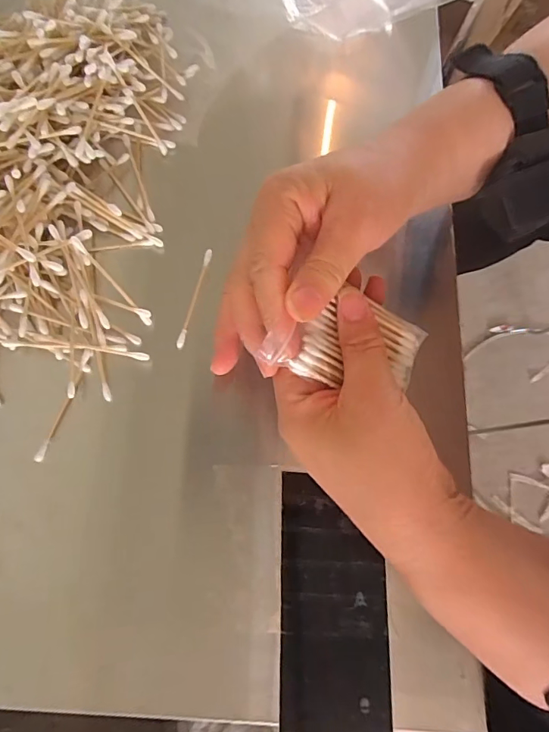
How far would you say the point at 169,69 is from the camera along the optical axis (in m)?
0.327

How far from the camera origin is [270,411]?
0.297 meters

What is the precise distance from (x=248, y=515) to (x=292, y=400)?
91mm

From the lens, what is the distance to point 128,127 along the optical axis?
0.302m

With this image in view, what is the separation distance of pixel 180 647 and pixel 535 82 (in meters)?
0.360

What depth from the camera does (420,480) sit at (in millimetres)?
207

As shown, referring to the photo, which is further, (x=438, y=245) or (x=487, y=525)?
(x=438, y=245)

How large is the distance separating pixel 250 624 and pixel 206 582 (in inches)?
1.27

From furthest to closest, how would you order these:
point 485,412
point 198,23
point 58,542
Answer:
point 485,412 > point 198,23 > point 58,542

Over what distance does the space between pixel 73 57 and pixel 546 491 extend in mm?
846

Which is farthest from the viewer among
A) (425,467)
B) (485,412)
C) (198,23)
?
(485,412)

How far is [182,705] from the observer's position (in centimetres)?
25.5

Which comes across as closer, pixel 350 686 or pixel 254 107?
pixel 350 686

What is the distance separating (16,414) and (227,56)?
1.016 feet

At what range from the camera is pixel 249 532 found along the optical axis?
0.278m

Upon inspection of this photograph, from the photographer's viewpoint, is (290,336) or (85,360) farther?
(85,360)

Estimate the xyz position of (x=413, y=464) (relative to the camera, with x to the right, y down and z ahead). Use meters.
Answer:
(0.059, 0.041, 0.207)

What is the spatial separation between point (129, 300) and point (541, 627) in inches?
10.19

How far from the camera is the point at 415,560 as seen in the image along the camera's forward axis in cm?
20.8

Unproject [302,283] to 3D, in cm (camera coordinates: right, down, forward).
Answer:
(1.2, -3.9, 20.7)

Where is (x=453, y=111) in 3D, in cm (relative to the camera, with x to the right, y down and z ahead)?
(9.6, -14.0, 24.4)

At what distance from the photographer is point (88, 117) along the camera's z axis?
29.0cm

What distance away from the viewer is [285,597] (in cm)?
27.2
